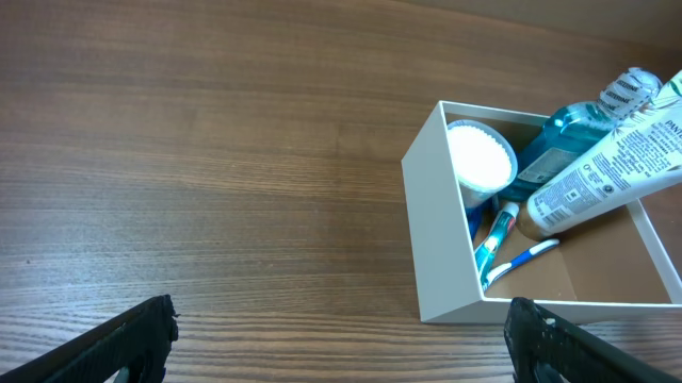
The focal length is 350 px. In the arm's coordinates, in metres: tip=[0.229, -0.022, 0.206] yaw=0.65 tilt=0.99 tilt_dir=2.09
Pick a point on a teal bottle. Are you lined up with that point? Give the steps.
Teal bottle: at (583, 121)
Where the gripper would land, going straight down: (287, 363)
Error right in the picture: about 0.236 m
Error up in the picture: about 0.188 m
Picture right, in the arm's axes = (cos(yaw), sin(yaw)) = (cos(0.65), sin(0.65)) = (0.796, 0.605)
Picture up, in the arm's axes = (-sin(yaw), cos(yaw)) = (-0.605, 0.796)
Move = error right * picture right + error up * picture up = 0.236 * (0.796, 0.605) + 0.188 * (-0.605, 0.796) = (0.074, 0.292) m
Goal = tip + move = (0.229, -0.022) + (0.074, 0.292) = (0.303, 0.270) m
Length of the move = sqrt(0.074^2 + 0.292^2) = 0.301 m
Lined up (within 0.02 m)? 0.301 >= 0.02, so no
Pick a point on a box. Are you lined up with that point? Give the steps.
Box: at (604, 278)
Where the gripper would land, going straight down: (287, 363)
Error right in the picture: about 0.303 m
Error up in the picture: about 0.078 m
Picture right, in the arm's axes = (cos(yaw), sin(yaw)) = (cos(0.65), sin(0.65)) = (0.796, 0.605)
Picture up, in the arm's axes = (-sin(yaw), cos(yaw)) = (-0.605, 0.796)
Move = error right * picture right + error up * picture up = 0.303 * (0.796, 0.605) + 0.078 * (-0.605, 0.796) = (0.194, 0.245) m
Goal = tip + move = (0.229, -0.022) + (0.194, 0.245) = (0.423, 0.223) m
Length of the move = sqrt(0.194^2 + 0.245^2) = 0.313 m
Lined up (within 0.02 m)? 0.313 >= 0.02, so no
